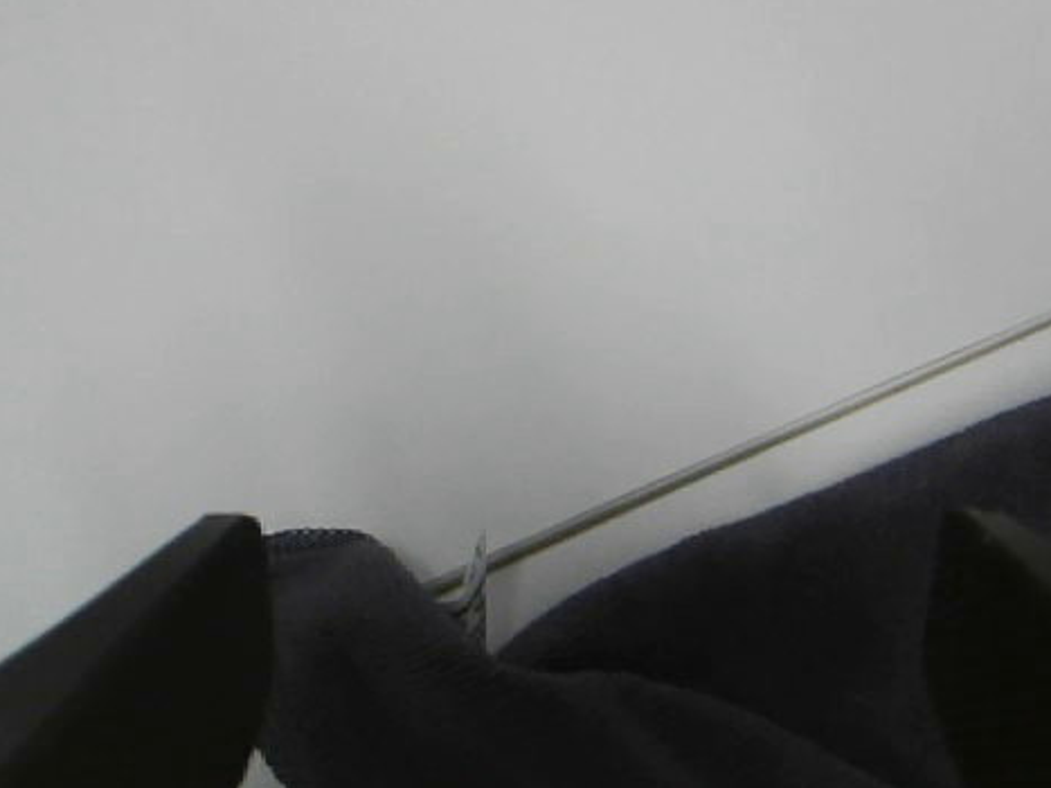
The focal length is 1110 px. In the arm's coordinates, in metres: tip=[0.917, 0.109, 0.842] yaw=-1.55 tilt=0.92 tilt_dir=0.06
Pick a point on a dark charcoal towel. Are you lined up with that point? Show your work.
Dark charcoal towel: pixel (716, 719)
Going straight down, the gripper lands at: (607, 766)
Gap right in the image ≈ 0.021 m
Gap up in the image ≈ 0.009 m
Image right, in the arm's axes = (cos(yaw), sin(yaw)) = (cos(-1.55), sin(-1.55)) = (0.021, -1.000)
Image up, in the arm's axes = (-sin(yaw), cos(yaw)) = (1.000, 0.021)
Move = gap right × image right + gap up × image up = 0.021 × (0.021, -1.000) + 0.009 × (1.000, 0.021) = (0.009, -0.021) m
New position = tip + move = (0.917, 0.109) + (0.009, -0.021) = (0.926, 0.088) m
Distance to move = √(0.009² + (-0.021)²) = 0.023 m
Lined up (within 0.02 m)? 0.023 ≥ 0.02, so no
